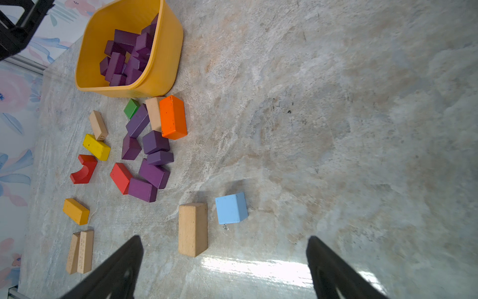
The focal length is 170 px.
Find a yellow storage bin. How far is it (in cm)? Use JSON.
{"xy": [125, 15], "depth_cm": 34.9}
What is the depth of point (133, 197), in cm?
35.4
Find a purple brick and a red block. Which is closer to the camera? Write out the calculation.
Purple brick: pixel (155, 173), depth ≈ 31.1 cm
Red block: pixel (120, 175), depth ≈ 35.4 cm
Compare the depths: 31.1 < 35.4
Answer: purple brick
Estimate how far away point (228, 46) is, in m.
0.294
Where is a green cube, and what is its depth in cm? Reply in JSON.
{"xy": [133, 105], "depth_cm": 36.4}
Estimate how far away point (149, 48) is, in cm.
33.0
